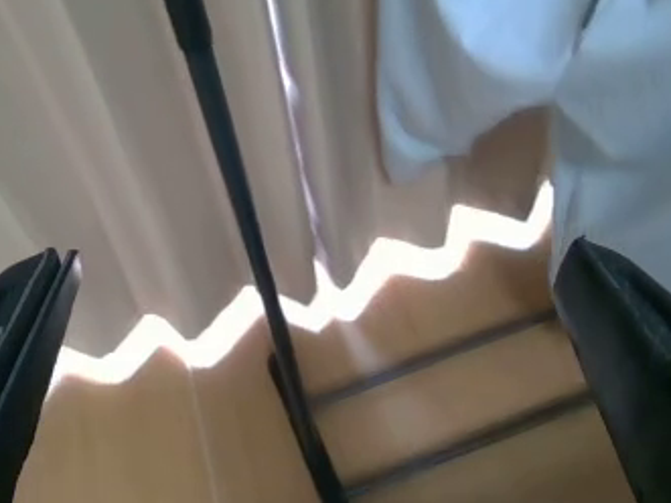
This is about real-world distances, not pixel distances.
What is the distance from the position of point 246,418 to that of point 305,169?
1.334ft

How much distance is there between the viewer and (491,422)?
37.75 inches

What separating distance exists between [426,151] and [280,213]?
23.5 cm

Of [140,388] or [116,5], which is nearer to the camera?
[116,5]

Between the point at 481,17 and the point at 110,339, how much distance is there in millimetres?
718

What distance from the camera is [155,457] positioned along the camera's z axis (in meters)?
0.967

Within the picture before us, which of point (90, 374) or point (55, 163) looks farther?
point (90, 374)

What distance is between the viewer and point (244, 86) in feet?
2.336

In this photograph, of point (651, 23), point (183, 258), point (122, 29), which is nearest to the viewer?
point (651, 23)

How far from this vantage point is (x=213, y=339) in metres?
1.036

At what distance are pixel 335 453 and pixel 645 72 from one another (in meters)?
0.661

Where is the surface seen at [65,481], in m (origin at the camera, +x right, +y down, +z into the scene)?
(-0.416, 0.355, 0.954)

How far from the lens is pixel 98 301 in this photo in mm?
900

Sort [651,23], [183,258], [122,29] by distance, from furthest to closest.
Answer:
[183,258] > [122,29] > [651,23]

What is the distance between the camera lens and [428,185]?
3.129 feet

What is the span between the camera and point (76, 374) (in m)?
1.021

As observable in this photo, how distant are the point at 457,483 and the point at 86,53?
0.716m

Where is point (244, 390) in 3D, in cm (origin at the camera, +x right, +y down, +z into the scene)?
(-14.5, 22.0, 102.0)

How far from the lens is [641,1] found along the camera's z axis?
46.0 cm

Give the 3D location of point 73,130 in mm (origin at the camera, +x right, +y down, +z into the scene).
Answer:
(-280, -129, 687)

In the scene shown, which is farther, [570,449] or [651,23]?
[570,449]

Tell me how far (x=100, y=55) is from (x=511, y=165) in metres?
0.604

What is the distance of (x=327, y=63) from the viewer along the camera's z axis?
72.0 centimetres
